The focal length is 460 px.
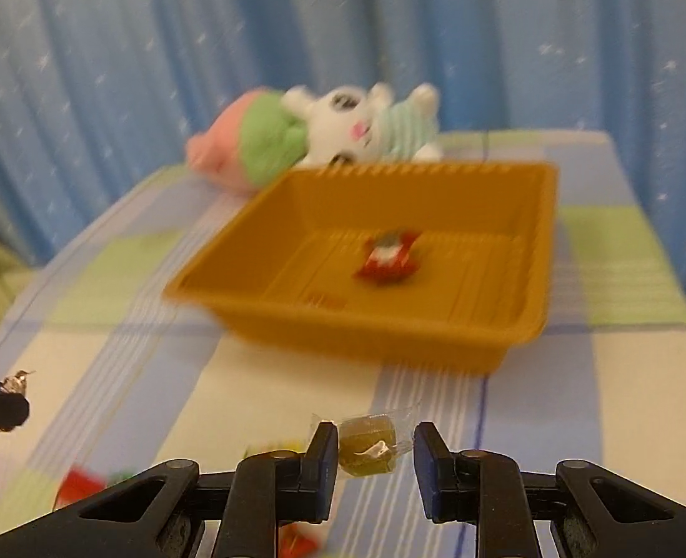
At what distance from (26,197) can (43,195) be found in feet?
0.229

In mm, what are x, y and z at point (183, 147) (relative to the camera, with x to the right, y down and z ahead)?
(-319, -266, 876)

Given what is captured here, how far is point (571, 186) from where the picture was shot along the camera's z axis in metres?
0.461

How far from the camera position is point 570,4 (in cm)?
51.4

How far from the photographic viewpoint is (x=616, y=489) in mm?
71

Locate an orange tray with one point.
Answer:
(227, 296)

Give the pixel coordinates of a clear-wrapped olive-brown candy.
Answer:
[368, 446]

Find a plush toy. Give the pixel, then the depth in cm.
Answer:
(315, 133), 53.7 cm

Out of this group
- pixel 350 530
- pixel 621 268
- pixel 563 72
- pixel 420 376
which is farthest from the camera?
pixel 563 72

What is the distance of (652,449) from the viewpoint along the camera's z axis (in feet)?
0.703

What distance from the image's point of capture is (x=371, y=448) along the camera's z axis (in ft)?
0.413

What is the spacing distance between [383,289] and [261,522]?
32.8 centimetres

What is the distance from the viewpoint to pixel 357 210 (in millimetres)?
462

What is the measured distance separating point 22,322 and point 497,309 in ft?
1.938

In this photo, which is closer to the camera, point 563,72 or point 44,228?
point 563,72

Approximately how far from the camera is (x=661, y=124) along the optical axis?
0.624 meters

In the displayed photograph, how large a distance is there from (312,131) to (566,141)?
0.333 metres

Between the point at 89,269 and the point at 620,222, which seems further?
the point at 89,269

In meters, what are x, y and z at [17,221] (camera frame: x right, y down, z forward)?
(-1.011, -0.203, 1.194)

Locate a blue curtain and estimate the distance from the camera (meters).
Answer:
(440, 14), 0.646 meters

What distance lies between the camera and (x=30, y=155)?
1043 millimetres
